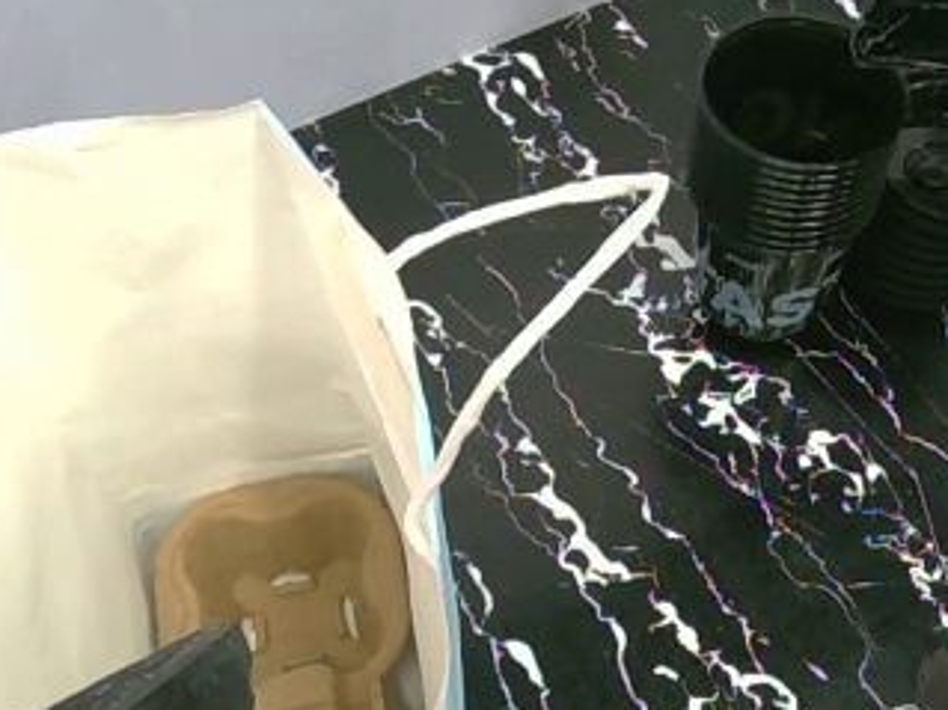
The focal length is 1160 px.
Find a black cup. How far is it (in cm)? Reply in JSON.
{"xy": [794, 135], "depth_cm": 53.2}
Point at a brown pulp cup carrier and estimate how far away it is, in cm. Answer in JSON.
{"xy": [292, 559], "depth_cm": 53.0}
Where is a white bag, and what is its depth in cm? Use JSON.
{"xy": [102, 322], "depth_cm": 38.1}
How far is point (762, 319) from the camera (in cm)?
57.2
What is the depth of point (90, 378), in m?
0.406
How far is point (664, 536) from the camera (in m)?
0.557
